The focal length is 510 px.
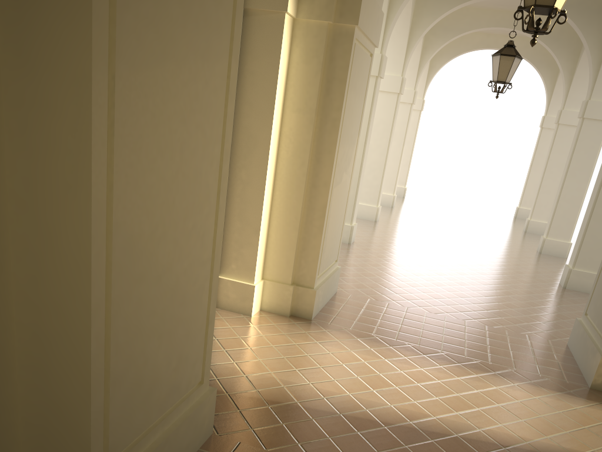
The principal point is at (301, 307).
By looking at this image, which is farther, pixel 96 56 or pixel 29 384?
pixel 29 384

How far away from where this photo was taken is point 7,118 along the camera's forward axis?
2.23 m

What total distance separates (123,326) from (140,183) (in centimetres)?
74

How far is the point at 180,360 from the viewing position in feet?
11.3

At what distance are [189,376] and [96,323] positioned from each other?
49.6 inches

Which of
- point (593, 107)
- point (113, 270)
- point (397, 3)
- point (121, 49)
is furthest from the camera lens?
point (593, 107)

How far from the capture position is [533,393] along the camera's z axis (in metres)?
5.81

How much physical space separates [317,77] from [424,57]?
13156 millimetres

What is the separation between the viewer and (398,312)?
7.77 meters

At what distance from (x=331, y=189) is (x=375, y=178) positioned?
8.92m

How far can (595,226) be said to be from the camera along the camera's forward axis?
1032cm

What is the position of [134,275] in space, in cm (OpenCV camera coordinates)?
(-87, -17, 269)

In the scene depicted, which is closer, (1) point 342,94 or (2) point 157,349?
(2) point 157,349

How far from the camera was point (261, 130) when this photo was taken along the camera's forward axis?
607cm

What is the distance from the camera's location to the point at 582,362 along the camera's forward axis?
667 centimetres

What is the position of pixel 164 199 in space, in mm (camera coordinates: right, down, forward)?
(-741, -587, 2791)

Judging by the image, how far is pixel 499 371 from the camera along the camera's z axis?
6242mm

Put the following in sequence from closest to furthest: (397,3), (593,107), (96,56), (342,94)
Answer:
(96,56) < (342,94) < (397,3) < (593,107)

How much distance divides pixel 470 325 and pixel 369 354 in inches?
90.9

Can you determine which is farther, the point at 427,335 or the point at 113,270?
the point at 427,335

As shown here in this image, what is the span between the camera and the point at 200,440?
4008 millimetres

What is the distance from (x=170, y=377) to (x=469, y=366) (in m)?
4.09

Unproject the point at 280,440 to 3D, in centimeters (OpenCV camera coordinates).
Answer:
(-17, 110, 427)
